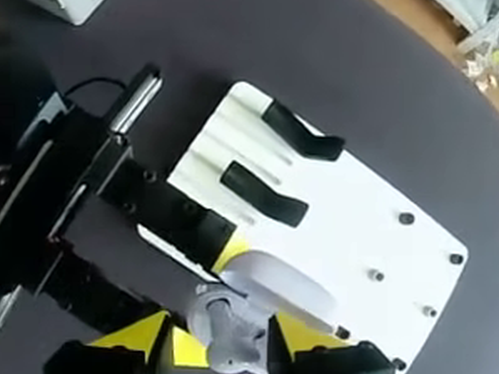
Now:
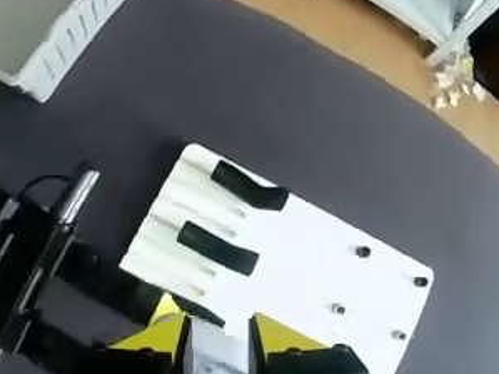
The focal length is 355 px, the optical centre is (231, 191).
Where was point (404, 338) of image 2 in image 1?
[434, 315]
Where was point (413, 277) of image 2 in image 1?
[449, 254]
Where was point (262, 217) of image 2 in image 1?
[310, 168]
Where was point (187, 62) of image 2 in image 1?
out of view
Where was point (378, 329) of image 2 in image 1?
[411, 304]
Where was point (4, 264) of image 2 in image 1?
[36, 177]
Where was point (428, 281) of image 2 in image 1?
[462, 260]
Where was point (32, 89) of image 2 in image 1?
[69, 6]
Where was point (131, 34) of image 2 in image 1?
out of view
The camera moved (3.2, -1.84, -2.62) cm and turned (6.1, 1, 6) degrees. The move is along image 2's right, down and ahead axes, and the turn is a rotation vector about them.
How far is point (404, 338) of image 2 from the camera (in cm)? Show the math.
In image 1: (434, 315)
Lens distortion: too large to triangulate
Estimated depth ≈ 30.8 cm
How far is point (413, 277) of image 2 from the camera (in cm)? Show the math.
In image 1: (449, 254)
Lens distortion: too large to triangulate
Estimated depth ≈ 32.9 cm
